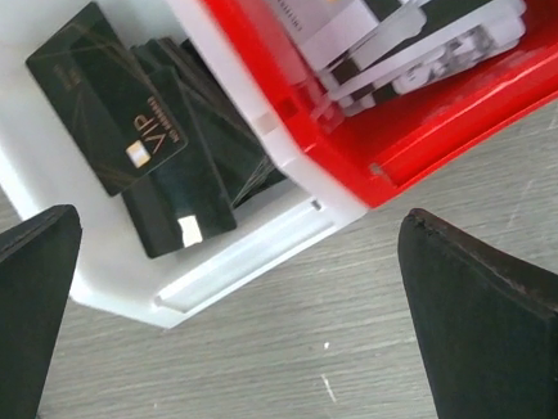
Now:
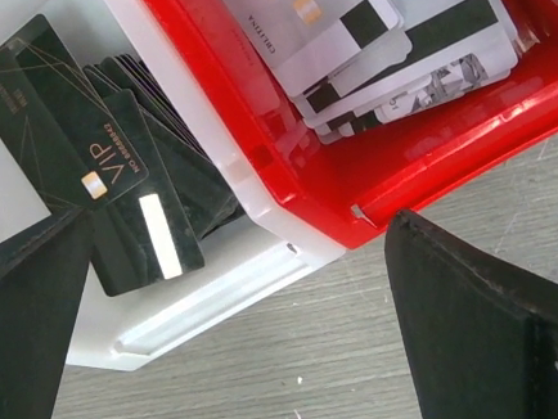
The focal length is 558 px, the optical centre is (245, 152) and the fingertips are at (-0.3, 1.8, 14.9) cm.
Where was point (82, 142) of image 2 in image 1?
[128, 115]
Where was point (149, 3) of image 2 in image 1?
out of view
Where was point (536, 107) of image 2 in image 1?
[540, 68]
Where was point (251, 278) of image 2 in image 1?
[280, 237]
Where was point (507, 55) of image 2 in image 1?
[514, 26]
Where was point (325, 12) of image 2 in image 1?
out of view
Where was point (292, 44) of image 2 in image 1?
[317, 21]
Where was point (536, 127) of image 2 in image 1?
[543, 89]
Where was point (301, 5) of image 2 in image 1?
out of view
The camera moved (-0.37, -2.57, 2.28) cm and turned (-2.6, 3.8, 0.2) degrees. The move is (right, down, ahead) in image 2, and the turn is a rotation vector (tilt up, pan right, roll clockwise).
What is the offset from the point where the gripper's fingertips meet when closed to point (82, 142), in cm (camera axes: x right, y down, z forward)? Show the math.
Match in image 1: (128, 115)
Lens distortion: small
Without the rotation = (128, 115) rotated by (2.6, -3.8, -0.2) degrees = (88, 89)
Parallax in y = 89 - 142 = -53 px
Pixels from centre = 89 - 152 = -63 px
Depth = (focal length * move down - pixels from centre * move ahead) / parallax = (558 * (-2.57) - (-63) * 2.28) / (-53) = (-1434.06 - (-143.64)) / (-53) = -1290.42 / (-53) = 24.3 cm
Right of the camera = (x - centre x) * depth / focal length = (82 - 245) * 24.3 / 558 = -7.1 cm
Down from the camera = (y - centre y) * depth / focal length = (142 - 152) * 24.3 / 558 = -0.4 cm
Offset = (right, down, depth) - fingertips = (-7.1, -0.4, 24.3) - (-0.3, 1.8, 14.9) = (-6.8, -2.2, 9.4) cm
Is that point where the fingertips would close? no
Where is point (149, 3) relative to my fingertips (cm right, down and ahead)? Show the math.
Match in image 1: out of view, so can't triangulate
Depth ≈ 17.6 cm
Right of the camera = (x - centre x) * depth / focal length = (149 - 245) * 17.6 / 558 = -3.0 cm
Down from the camera = (y - centre y) * depth / focal length = (3 - 152) * 17.6 / 558 = -4.7 cm
Offset = (right, down, depth) - fingertips = (-3.0, -4.7, 17.6) - (-0.3, 1.8, 14.9) = (-2.7, -6.5, 2.7) cm
Is that point where the fingertips would close? no
